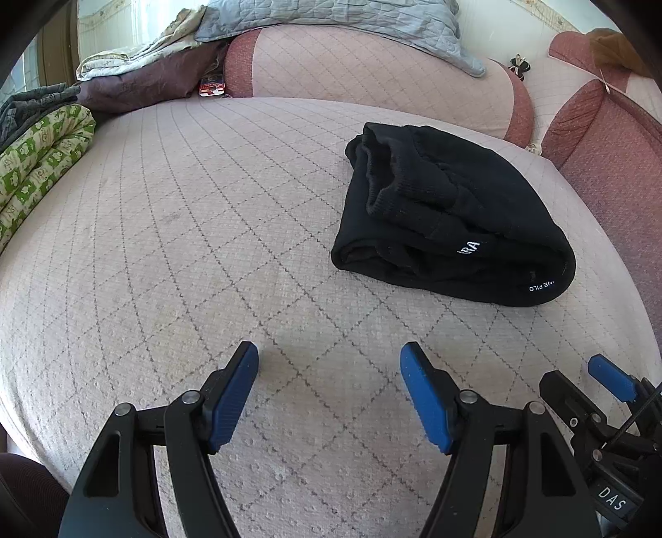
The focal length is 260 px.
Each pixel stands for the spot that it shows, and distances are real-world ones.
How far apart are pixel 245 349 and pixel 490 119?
67.7cm

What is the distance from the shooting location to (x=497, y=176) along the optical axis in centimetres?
16.5

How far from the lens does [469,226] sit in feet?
0.413

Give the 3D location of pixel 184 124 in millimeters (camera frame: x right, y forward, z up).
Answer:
(-250, 326, 264)

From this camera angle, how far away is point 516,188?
15.5 centimetres

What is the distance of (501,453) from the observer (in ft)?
0.309

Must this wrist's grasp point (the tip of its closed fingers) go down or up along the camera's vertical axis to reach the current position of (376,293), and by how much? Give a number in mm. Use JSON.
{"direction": "up", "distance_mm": 25}

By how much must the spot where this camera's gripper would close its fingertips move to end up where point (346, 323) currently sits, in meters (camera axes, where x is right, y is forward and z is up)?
(0.010, 0.013, 0.009)

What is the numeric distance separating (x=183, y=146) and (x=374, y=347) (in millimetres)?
338

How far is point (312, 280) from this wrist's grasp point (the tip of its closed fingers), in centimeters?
4.5

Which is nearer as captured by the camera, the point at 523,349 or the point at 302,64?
the point at 523,349

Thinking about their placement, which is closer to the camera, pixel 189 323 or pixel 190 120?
pixel 189 323

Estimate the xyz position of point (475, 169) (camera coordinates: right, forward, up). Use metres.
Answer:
(0.117, 0.166, 0.086)

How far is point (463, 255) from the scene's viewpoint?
0.443 feet

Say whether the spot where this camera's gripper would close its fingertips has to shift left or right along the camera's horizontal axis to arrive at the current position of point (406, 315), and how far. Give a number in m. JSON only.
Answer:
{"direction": "right", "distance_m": 0.048}

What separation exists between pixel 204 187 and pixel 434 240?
205 mm

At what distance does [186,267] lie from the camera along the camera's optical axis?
0.509 feet

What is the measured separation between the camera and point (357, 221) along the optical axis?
5.69 inches

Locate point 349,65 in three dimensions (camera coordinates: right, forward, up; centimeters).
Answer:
(4.4, 40.3, 45.5)

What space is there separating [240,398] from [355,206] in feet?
0.408

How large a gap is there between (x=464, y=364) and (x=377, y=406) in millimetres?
62

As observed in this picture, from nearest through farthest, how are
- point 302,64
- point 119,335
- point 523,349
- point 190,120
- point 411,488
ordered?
point 411,488 < point 119,335 < point 523,349 < point 190,120 < point 302,64

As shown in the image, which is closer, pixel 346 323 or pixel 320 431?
pixel 320 431

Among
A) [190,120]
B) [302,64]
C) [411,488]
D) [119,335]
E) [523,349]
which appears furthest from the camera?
[302,64]

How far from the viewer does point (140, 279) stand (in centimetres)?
14.4

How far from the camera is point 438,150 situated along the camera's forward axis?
0.570 ft

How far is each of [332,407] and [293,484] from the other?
44 millimetres
